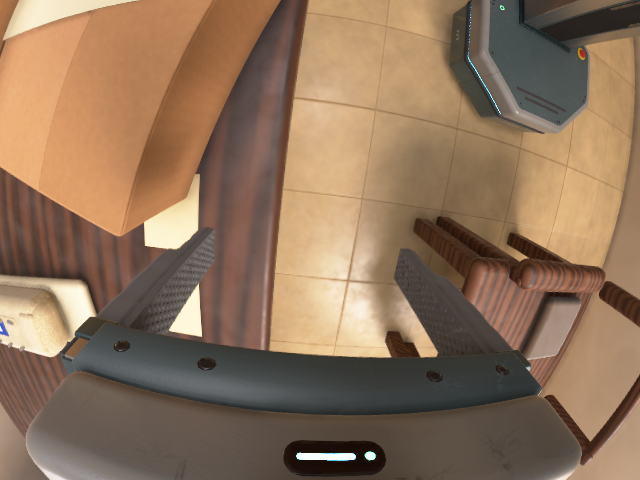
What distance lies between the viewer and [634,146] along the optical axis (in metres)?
1.028

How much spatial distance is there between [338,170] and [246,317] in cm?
79.2

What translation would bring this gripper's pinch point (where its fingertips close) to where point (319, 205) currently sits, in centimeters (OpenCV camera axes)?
(0.7, -13.5, 88.8)

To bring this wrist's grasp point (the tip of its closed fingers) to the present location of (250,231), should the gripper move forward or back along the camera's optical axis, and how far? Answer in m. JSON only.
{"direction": "forward", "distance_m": 0.120}

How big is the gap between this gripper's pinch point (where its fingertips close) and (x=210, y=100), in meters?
0.159

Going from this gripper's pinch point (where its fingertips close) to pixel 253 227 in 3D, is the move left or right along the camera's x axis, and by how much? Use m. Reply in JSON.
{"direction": "left", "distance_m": 0.064}

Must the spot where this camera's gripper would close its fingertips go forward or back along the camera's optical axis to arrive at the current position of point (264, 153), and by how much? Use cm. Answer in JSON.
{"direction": "forward", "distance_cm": 9.4}

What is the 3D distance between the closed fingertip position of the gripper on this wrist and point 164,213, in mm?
201

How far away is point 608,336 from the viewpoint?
45.48 inches

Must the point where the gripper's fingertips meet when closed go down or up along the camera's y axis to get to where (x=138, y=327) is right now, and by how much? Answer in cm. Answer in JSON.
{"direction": "down", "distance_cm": 2.2}

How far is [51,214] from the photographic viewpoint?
30.2cm

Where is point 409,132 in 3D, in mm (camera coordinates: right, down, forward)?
(325, -390, 1025)

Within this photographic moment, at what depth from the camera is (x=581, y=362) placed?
51.95 inches

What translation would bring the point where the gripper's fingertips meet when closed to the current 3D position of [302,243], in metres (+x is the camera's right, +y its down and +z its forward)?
(-0.057, 0.003, 0.931)

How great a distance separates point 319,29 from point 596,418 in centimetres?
246.5

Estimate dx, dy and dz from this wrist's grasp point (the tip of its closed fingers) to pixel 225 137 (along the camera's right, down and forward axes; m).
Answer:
(-0.089, -0.116, 0.086)

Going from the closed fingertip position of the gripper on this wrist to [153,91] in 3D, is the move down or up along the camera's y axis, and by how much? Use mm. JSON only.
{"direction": "up", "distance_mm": 100}

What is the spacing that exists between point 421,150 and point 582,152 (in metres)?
0.933

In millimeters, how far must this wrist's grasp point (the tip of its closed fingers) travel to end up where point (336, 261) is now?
968

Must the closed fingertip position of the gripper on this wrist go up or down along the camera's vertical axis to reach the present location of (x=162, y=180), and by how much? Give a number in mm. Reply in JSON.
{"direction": "up", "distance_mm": 57}
